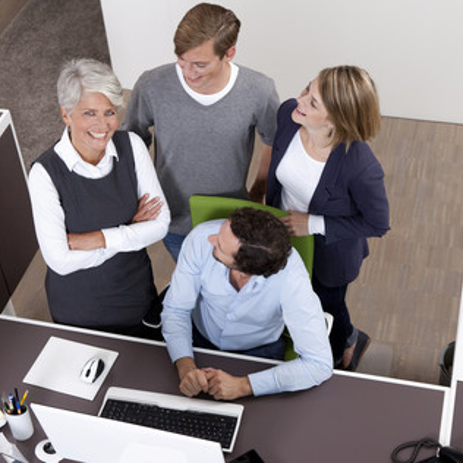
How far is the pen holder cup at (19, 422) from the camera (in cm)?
250.4
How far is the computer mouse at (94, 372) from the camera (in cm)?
266.0
